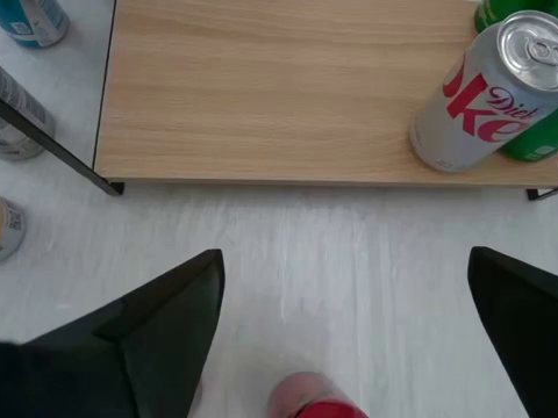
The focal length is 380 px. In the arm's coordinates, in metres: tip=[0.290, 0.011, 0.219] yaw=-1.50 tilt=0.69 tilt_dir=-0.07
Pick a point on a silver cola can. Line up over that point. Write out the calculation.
Silver cola can: pixel (514, 76)
Where the gripper would land: (293, 312)
Offset right in the picture ≈ 0.110 m
Offset up in the picture ≈ 0.118 m
Picture right, in the arm's axes = (cos(yaw), sin(yaw)) = (cos(-1.50), sin(-1.50)) = (0.071, -0.997)
Picture up, in the arm's axes = (-sin(yaw), cos(yaw)) = (0.997, 0.071)
Move = offset right · picture right + offset up · picture up = 0.110 · (0.071, -0.997) + 0.118 · (0.997, 0.071) = (0.125, -0.101) m
New position = tip + move = (0.290, 0.011) + (0.125, -0.101) = (0.415, -0.090) m
Length of the move = √(0.125² + (-0.101)²) = 0.161 m
Lined up already (within 0.02 m)? 0.161 ≥ 0.02, so no
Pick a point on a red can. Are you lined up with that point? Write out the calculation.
Red can: pixel (307, 396)
Where the gripper would land: (293, 312)
Offset right in the picture ≈ 0.003 m
Offset up in the picture ≈ -0.053 m
Picture right, in the arm's axes = (cos(yaw), sin(yaw)) = (cos(-1.50), sin(-1.50)) = (0.071, -0.997)
Picture up, in the arm's axes = (-sin(yaw), cos(yaw)) = (0.997, 0.071)
Move = offset right · picture right + offset up · picture up = 0.003 · (0.071, -0.997) + (-0.053) · (0.997, 0.071) = (-0.053, -0.007) m
New position = tip + move = (0.290, 0.011) + (-0.053, -0.007) = (0.237, 0.004) m
Length of the move = √((-0.053)² + (-0.007)²) = 0.053 m
Lined up (within 0.02 m)? 0.053 ≥ 0.02, so no
